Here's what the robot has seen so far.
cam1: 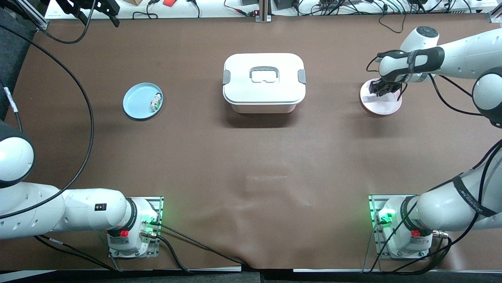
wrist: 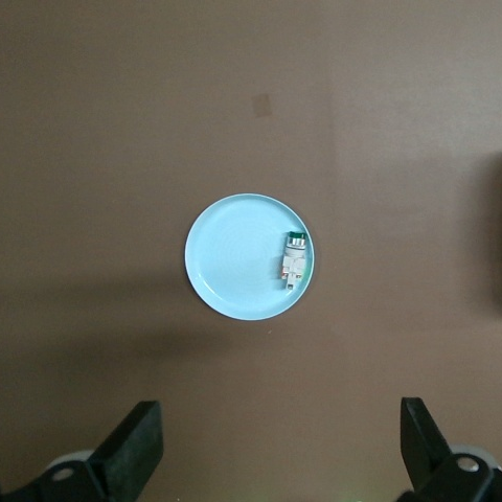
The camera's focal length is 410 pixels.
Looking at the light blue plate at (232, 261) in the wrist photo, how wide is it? 18.6 centimetres
